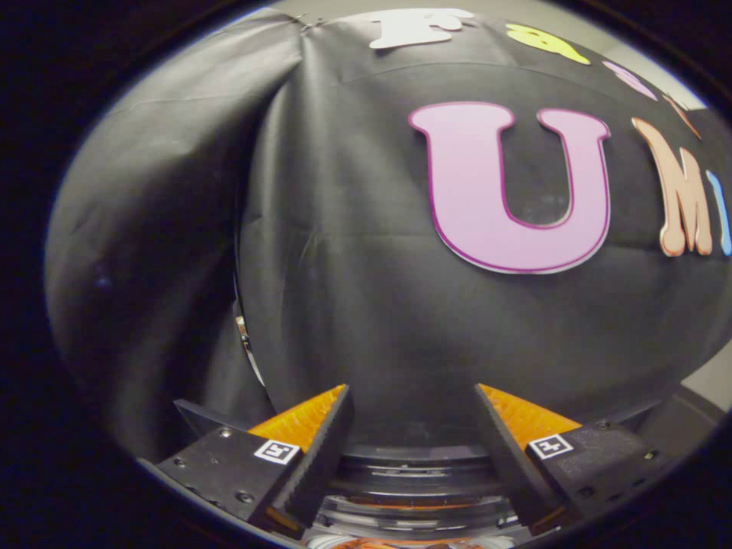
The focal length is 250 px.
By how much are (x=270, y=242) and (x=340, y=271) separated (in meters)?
0.103

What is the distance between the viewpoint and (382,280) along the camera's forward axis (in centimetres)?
32.4

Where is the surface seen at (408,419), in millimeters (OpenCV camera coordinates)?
(56, 268, 335)

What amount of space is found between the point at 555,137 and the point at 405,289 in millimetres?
336

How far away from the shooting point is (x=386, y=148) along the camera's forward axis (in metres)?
0.315

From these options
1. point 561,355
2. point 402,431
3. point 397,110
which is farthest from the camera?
point 402,431

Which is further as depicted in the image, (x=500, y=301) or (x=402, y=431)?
(x=402, y=431)

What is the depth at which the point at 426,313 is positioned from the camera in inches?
12.28

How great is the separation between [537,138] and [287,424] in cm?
42.6

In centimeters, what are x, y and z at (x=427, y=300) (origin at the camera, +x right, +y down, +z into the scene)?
(7.8, 3.9, 31.1)

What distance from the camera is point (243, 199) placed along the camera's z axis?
11.89 inches

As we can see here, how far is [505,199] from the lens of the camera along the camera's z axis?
26.8 centimetres

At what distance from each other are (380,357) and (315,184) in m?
0.294

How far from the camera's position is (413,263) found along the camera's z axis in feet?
1.027

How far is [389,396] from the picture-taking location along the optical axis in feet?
1.099

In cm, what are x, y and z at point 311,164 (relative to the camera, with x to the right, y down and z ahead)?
(-8.7, -18.3, 32.9)

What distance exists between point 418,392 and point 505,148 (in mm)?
418

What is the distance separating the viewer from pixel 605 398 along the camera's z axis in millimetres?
233

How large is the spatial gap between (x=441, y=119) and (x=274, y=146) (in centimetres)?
23.8

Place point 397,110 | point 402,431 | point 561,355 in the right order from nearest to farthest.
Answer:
point 561,355, point 397,110, point 402,431

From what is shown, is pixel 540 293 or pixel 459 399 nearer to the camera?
pixel 540 293

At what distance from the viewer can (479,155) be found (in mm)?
270

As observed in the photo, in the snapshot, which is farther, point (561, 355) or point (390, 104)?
point (390, 104)
